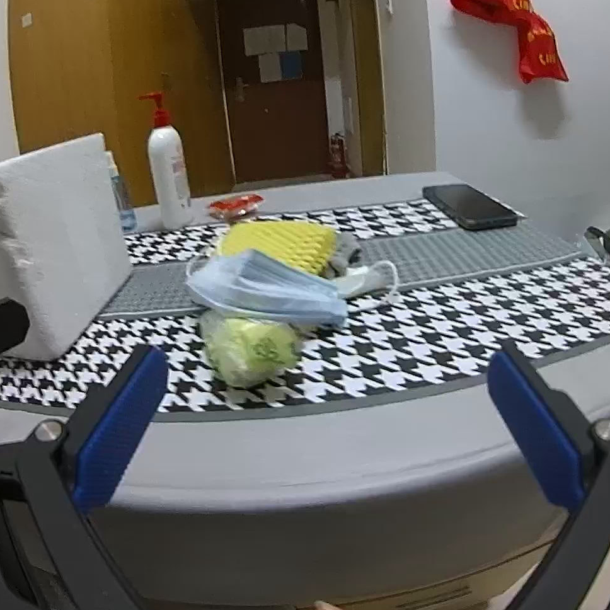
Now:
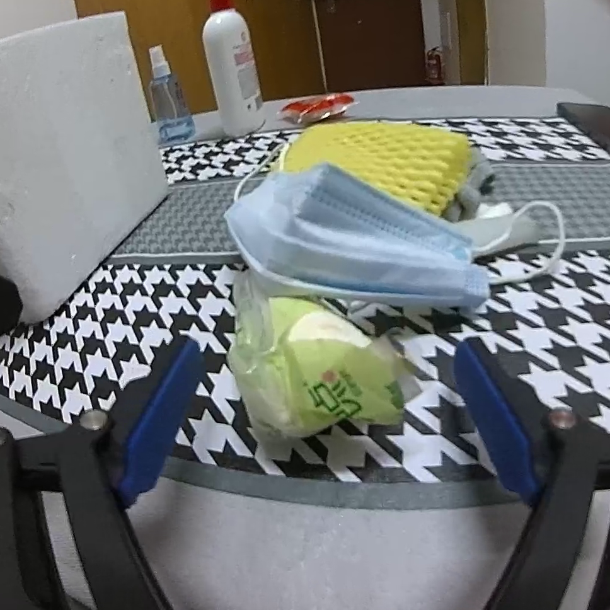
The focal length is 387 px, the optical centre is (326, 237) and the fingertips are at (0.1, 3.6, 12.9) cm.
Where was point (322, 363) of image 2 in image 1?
[258, 335]
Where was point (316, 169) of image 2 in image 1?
[245, 252]
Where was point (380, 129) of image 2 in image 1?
[280, 225]
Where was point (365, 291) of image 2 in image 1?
[276, 313]
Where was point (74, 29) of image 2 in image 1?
[73, 148]
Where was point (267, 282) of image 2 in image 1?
[224, 311]
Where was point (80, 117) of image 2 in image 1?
[79, 213]
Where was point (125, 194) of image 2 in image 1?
[106, 269]
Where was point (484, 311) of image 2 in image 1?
[347, 326]
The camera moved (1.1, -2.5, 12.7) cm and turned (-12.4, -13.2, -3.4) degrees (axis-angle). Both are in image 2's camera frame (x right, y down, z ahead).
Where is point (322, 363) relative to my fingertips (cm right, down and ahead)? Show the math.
Same point in image 1: (258, 335)
Lens distortion: small
Without the rotation = (258, 335) rotated by (12.4, 13.2, 3.4) degrees = (346, 247)
Parallax in y = 247 - 363 = -116 px
Pixels from centre = 247 - 237 = 10 px
Depth = (focal length * move down - pixels from centre * move ahead) / parallax = (387 * (-2.5) - 10 * 12.7) / (-116) = (-967.5 - 127) / (-116) = -1094.5 / (-116) = 9.4 cm
Right of the camera = (x - centre x) * depth / focal length = (322 - 326) * 9.4 / 387 = -0.1 cm
Down from the camera = (y - centre y) * depth / focal length = (363 - 237) * 9.4 / 387 = 3.1 cm
Offset = (right, down, depth) - fingertips = (-0.1, 3.1, 9.4) - (0.1, 3.6, 12.9) = (-0.2, -0.5, -3.5) cm
Would closing now pinch that exact spot? maybe
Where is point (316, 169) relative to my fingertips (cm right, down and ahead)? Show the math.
Same point in image 1: (245, 252)
Lens distortion: too large to triangulate
Depth by eye ≈ 13.0 cm
Right of the camera = (x - centre x) * depth / focal length = (316 - 326) * 13.0 / 387 = -0.3 cm
Down from the camera = (y - centre y) * depth / focal length = (169 - 237) * 13.0 / 387 = -2.3 cm
Offset = (right, down, depth) - fingertips = (-0.3, -2.3, 13.0) - (0.1, 3.6, 12.9) = (-0.4, -5.9, 0.1) cm
Would closing now pinch that exact spot? no
